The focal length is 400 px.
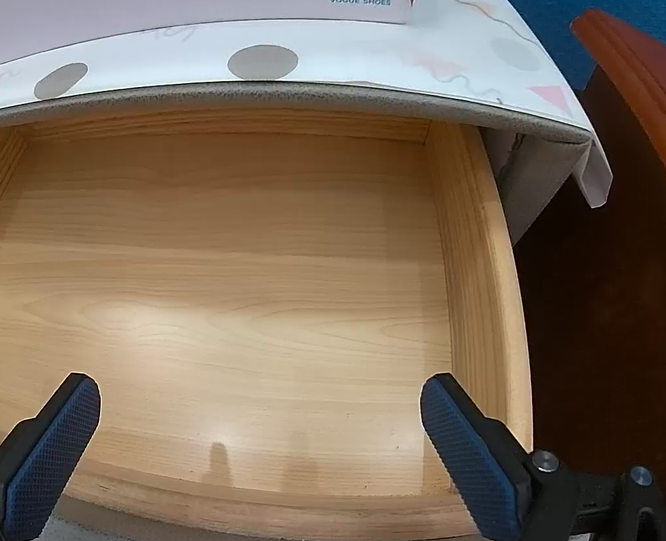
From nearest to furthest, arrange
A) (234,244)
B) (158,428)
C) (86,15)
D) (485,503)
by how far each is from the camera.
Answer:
(485,503)
(86,15)
(158,428)
(234,244)

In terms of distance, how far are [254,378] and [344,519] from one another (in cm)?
11.2

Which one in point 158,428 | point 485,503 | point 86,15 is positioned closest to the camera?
point 485,503

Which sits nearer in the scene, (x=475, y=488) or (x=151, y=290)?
(x=475, y=488)

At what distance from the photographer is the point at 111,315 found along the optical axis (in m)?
0.24

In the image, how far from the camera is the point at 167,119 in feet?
1.00

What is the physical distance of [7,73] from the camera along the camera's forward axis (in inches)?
6.11

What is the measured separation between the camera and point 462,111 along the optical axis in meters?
0.16

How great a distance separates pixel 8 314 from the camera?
225 millimetres

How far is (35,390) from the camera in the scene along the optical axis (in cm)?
20.6

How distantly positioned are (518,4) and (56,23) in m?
0.58

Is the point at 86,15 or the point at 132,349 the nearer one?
the point at 86,15

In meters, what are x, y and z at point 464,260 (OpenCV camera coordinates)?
(0.083, -0.006, 0.243)

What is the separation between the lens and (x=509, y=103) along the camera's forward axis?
0.16m

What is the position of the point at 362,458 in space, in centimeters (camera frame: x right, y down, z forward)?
(2.1, 10.9, 21.6)

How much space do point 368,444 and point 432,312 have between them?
0.10 m

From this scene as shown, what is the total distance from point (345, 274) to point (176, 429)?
147 mm

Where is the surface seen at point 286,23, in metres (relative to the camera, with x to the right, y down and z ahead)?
(-0.018, -0.126, 0.176)

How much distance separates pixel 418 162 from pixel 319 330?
0.17 m

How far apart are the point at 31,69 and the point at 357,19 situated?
18.4cm

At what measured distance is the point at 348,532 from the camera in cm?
13.7

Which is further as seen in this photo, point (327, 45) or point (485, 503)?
point (327, 45)

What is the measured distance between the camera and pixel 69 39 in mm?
163
